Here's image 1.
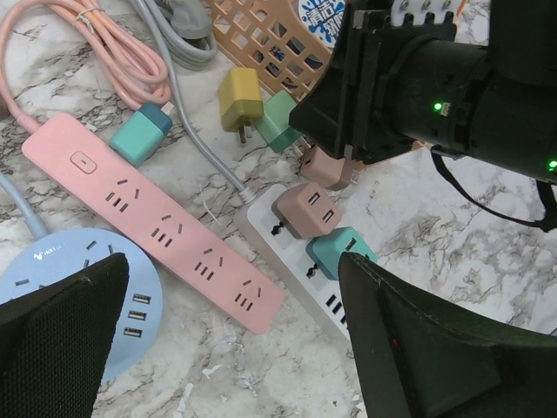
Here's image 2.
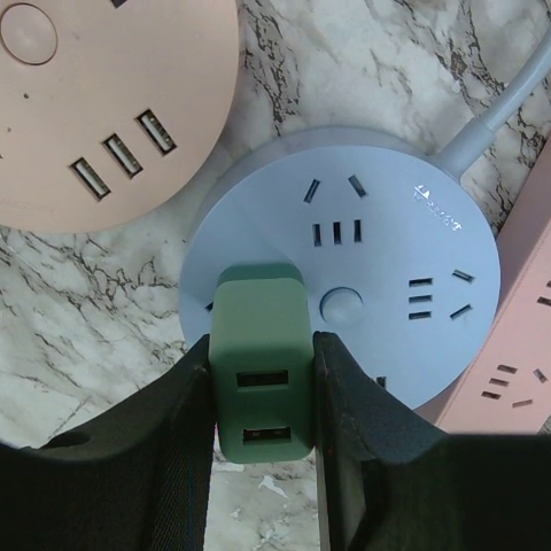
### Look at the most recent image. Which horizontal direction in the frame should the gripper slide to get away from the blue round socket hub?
left

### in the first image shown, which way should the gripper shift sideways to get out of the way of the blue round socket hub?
right

